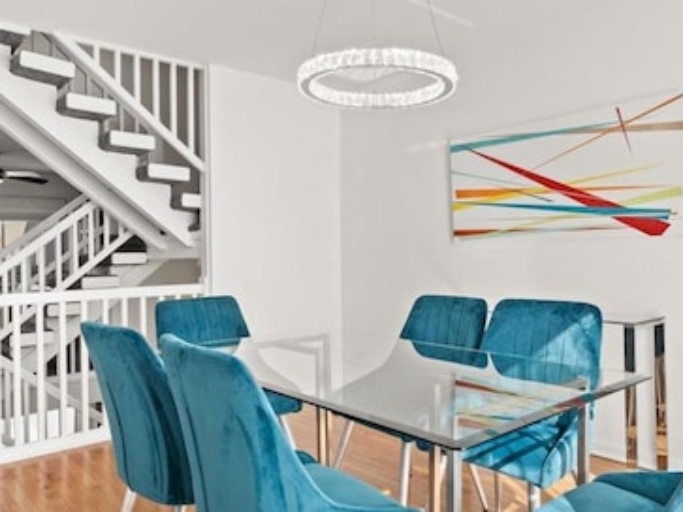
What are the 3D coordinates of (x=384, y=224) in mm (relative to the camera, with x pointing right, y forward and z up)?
(313, 4460, 224)

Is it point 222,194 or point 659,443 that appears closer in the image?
point 659,443

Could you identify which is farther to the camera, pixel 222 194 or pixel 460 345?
pixel 222 194

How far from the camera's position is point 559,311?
2354 mm

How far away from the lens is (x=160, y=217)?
159 inches

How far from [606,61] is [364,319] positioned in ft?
7.81

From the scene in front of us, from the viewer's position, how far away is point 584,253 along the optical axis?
3313mm

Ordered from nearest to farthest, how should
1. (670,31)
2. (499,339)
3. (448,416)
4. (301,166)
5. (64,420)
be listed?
(448,416) → (499,339) → (670,31) → (64,420) → (301,166)

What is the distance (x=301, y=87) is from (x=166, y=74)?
8.29 ft

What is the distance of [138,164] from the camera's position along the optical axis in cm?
398

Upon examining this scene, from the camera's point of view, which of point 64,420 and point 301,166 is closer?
point 64,420

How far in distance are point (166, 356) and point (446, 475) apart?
70 centimetres

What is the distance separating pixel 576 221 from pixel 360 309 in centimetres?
184

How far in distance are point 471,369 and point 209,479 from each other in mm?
1081

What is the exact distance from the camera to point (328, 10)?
3.27 meters

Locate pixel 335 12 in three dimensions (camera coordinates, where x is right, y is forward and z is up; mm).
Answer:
(-31, 3297, 1307)

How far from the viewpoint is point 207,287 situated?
409cm

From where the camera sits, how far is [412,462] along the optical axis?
3097mm

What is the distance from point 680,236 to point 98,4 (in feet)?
10.2

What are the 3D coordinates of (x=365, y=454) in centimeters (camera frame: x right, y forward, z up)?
(13, 323, -105)

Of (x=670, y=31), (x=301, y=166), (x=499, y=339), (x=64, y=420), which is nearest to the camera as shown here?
(x=499, y=339)

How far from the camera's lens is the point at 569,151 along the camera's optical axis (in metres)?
3.34

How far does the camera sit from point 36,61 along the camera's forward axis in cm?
332
